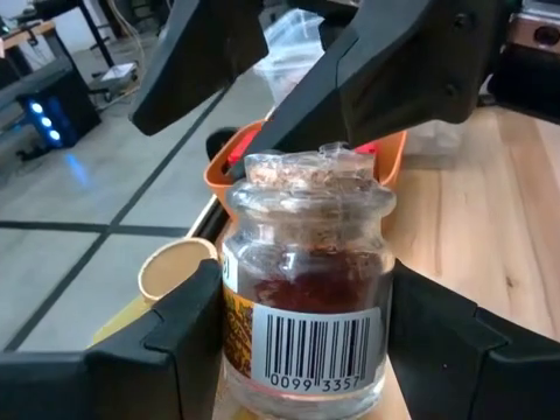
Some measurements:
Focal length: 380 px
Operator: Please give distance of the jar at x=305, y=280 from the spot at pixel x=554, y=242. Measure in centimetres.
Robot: About 37.0 centimetres apart.
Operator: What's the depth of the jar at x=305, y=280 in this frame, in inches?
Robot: That's 3.1 inches.
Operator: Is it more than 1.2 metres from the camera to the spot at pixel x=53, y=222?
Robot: yep
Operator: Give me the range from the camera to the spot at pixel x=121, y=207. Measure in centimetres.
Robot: Its depth is about 226.6 centimetres.
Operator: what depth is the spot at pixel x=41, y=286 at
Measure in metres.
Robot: Close to 1.840 metres.
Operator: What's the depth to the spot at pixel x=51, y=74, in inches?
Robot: 128.2 inches, roughly.
